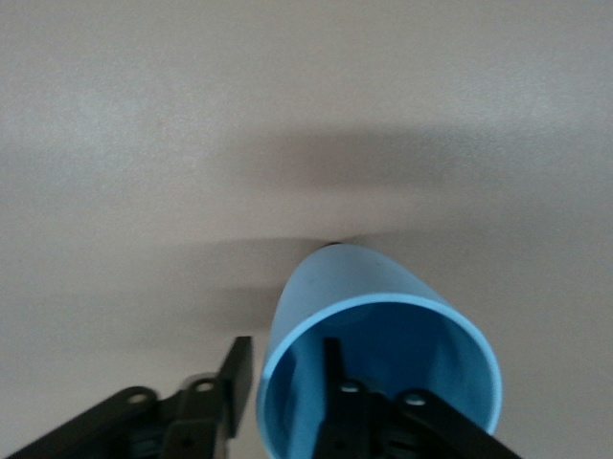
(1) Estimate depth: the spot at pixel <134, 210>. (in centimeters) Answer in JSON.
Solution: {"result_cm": 19.4}
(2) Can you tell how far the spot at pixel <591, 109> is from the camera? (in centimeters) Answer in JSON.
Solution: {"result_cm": 20.0}
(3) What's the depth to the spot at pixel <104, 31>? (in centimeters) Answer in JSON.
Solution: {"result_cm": 17.4}
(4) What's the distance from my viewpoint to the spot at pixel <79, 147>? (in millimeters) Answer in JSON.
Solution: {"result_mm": 185}
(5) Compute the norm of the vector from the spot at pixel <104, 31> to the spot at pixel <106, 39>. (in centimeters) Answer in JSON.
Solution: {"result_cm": 0.4}
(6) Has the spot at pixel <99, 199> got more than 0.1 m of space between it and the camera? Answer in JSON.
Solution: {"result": true}
